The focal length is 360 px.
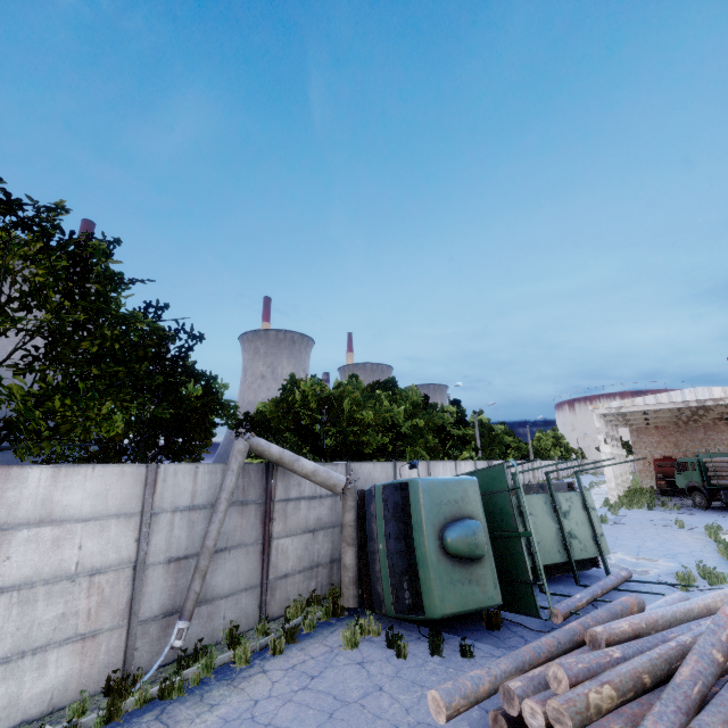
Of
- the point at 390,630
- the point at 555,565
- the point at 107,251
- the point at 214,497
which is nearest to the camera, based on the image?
the point at 390,630

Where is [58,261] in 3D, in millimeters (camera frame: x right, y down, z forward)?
(-6955, -2344, 8289)

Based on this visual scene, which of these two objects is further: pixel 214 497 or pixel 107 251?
pixel 107 251

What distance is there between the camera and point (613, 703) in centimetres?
454

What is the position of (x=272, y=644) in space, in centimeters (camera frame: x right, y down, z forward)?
(-186, 571, 741)

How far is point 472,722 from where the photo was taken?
17.5ft

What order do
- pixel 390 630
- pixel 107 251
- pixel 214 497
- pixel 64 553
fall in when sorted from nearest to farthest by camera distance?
pixel 64 553, pixel 390 630, pixel 214 497, pixel 107 251

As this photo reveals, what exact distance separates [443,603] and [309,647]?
2929mm

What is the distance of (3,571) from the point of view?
5574mm

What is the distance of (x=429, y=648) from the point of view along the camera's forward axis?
23.4 ft

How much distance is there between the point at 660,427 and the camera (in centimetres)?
4525

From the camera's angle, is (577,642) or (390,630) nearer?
(577,642)

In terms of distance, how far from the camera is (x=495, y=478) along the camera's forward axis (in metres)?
9.38

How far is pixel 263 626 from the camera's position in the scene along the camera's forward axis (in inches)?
321

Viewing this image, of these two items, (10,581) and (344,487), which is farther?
(344,487)

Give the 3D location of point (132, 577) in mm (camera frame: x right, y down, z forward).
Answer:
(-4355, 4012, 6848)

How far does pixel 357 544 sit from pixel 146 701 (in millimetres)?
4984

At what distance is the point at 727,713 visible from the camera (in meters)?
4.31

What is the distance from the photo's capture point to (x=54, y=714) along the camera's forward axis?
566 cm

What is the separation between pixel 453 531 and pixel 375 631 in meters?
2.83

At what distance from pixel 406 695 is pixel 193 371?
10.1m

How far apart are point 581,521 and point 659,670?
787 cm

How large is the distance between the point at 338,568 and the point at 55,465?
25.5 feet
